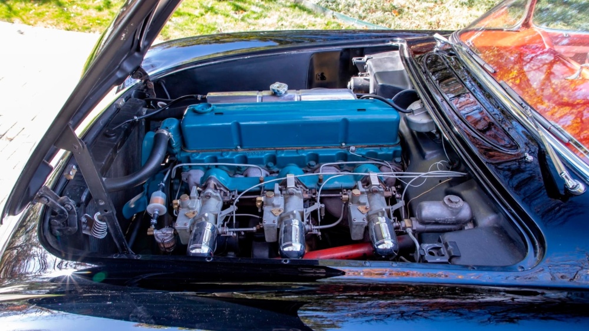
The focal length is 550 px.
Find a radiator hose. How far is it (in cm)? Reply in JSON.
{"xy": [146, 168], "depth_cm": 159.6}
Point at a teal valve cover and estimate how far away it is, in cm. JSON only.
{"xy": [290, 124], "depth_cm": 170.6}
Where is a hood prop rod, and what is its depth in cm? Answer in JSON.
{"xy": [94, 185], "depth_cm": 138.9}
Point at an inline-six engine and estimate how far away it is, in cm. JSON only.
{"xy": [284, 169], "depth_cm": 171.6}
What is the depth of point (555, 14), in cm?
185.4
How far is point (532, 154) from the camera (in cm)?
148.0
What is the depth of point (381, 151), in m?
1.756
